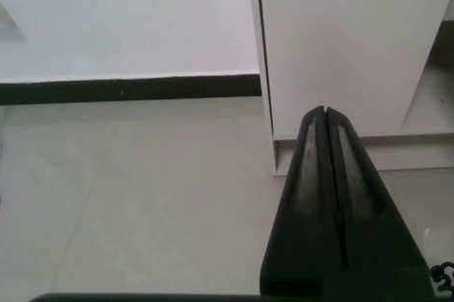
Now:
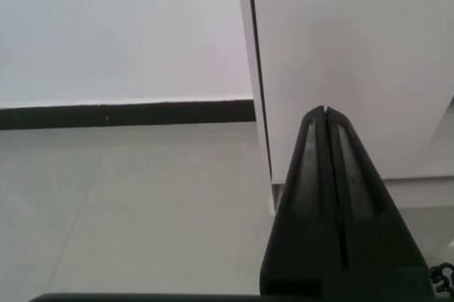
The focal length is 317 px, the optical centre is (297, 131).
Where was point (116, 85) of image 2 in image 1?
[132, 60]
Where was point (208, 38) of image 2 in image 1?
[216, 15]
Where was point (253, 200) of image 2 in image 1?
[258, 163]
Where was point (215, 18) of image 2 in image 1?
out of view
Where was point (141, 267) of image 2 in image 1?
[157, 220]
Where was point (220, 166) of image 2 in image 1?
[227, 134]
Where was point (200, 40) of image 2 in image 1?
[209, 17]
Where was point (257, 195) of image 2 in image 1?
[261, 159]
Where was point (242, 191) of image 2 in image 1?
[247, 156]
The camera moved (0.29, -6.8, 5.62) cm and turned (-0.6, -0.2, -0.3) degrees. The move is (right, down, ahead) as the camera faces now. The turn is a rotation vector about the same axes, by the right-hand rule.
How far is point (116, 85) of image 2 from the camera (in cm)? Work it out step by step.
Match in image 1: (132, 60)
Lens distortion: small
Without the rotation = (132, 60) rotated by (0.6, 0.2, 0.3) degrees = (133, 56)
Disparity in y = 56 - 85 = -29 px
Pixels from centre = 56 - 131 = -75 px
Depth = (focal length × move down - pixels from centre × move ahead) / disparity = (317 × (-6.8) - (-75) × 5.62) / (-29) = (-2155.6 - (-421.5)) / (-29) = -1734.1 / (-29) = 59.8 cm
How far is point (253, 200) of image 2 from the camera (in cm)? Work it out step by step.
Match in image 1: (258, 163)
Lens distortion: small
Without the rotation = (258, 163) rotated by (0.6, 0.2, 0.3) degrees = (259, 159)
Disparity in y = 159 - 200 = -41 px
Pixels from centre = 159 - 131 = 28 px
Depth = (focal length × move down - pixels from centre × move ahead) / disparity = (317 × (-6.8) - 28 × 5.62) / (-41) = (-2155.6 - 157.36) / (-41) = -2312.96 / (-41) = 56.4 cm
